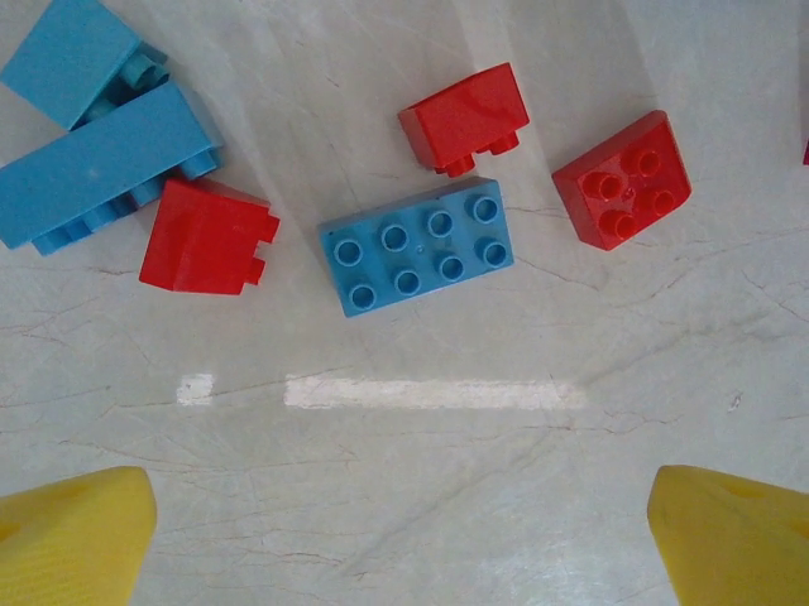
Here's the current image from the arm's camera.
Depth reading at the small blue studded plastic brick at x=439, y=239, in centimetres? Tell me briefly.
Roughly 17.0 centimetres from the viewpoint.
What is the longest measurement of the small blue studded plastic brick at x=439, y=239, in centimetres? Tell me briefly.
It's 6.2 centimetres long.
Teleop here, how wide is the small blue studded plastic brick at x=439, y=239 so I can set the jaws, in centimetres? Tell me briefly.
Roughly 3.3 centimetres.
